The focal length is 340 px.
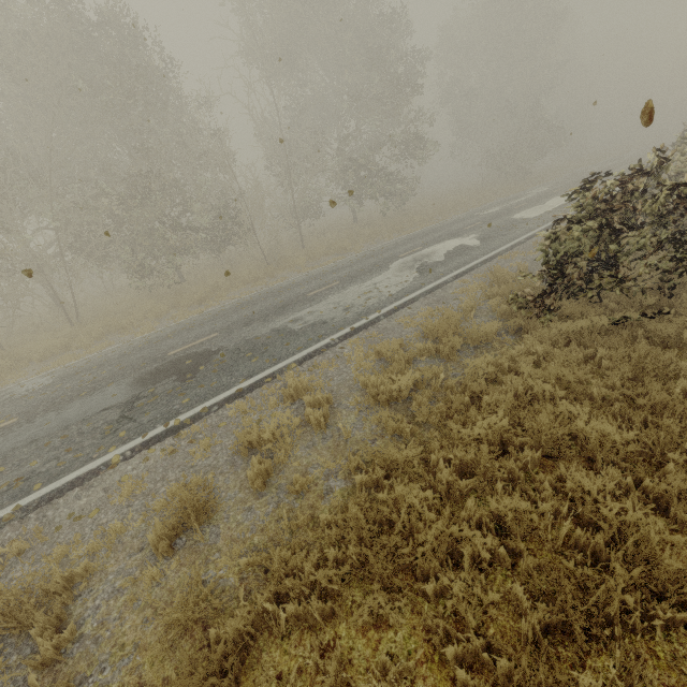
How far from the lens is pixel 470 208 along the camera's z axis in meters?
25.5

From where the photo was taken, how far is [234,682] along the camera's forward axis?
3043 millimetres

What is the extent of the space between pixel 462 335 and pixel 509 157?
3221 cm

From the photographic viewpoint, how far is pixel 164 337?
11.5 m

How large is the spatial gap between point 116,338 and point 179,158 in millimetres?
12055

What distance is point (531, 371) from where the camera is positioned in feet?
18.8

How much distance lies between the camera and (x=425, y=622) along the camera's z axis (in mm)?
3238

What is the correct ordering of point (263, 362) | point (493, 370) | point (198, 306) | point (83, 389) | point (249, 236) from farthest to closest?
point (249, 236)
point (198, 306)
point (83, 389)
point (263, 362)
point (493, 370)

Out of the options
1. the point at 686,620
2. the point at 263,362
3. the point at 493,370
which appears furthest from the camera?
the point at 263,362

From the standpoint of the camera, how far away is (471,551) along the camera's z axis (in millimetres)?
3539

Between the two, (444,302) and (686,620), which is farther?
(444,302)

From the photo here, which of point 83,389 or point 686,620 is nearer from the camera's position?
point 686,620

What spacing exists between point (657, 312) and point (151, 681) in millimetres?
8713

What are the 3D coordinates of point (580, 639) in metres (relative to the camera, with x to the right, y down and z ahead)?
(1.86, 2.33, 2.70)

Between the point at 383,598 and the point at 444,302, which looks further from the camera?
the point at 444,302

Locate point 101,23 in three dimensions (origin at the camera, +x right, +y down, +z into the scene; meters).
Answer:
(-9.62, -12.73, 13.65)

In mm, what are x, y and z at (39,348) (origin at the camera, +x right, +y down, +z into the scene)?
(-11586, 184, 13078)

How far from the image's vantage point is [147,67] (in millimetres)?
14633

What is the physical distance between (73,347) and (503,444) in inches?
604

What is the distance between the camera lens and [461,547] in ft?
11.8

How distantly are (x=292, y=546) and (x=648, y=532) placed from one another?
138 inches

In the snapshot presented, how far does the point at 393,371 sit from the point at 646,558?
13.3 ft
